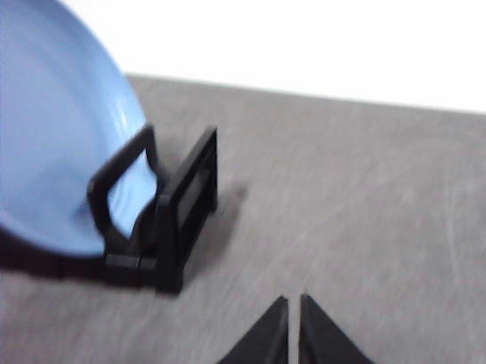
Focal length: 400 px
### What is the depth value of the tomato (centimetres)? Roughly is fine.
I can't spot any tomato.

